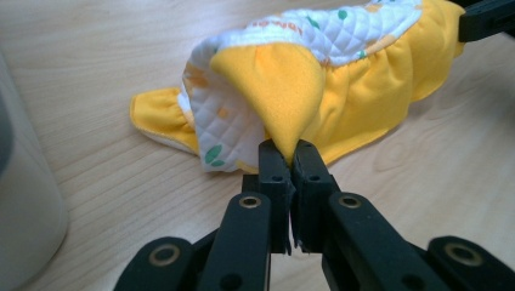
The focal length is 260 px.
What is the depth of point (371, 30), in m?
0.177
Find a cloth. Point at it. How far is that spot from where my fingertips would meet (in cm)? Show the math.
Where the fingertips would meet: pixel (280, 163), depth: about 11.4 cm
Cloth: pixel (315, 75), depth: about 11.6 cm
Ahead = object depth - fingertip depth = 11.6 - 11.4 = 0.2 cm
Right of the fingertips: about 1.6 cm
Down from the fingertips: about -3.8 cm
Straight-line distance = sqrt(ahead^2 + right^2 + down^2) = sqrt(0.2^2 + 1.6^2 + (-3.8)^2) = 4.1 cm
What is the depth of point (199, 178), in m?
0.180
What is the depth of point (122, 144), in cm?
18.4
